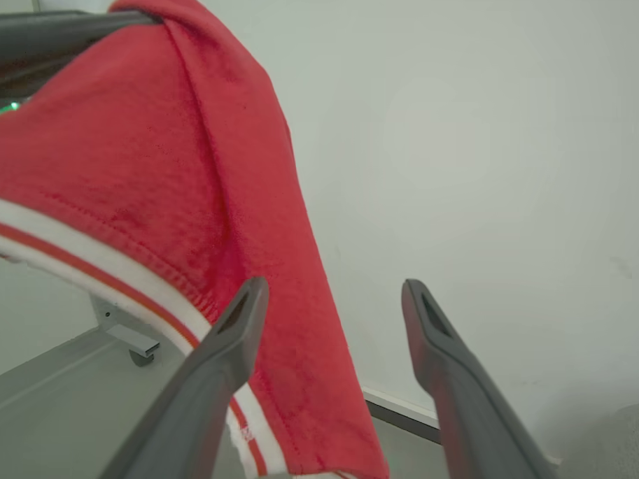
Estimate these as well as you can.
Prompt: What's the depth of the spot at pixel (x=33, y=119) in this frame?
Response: 11.3 centimetres

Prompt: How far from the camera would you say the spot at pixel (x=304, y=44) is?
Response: 56.3 centimetres

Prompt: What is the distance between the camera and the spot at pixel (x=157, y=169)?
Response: 13.6 centimetres

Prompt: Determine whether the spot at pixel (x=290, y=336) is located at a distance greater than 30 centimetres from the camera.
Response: no

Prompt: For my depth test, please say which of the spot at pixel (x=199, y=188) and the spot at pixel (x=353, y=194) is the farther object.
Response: the spot at pixel (x=353, y=194)

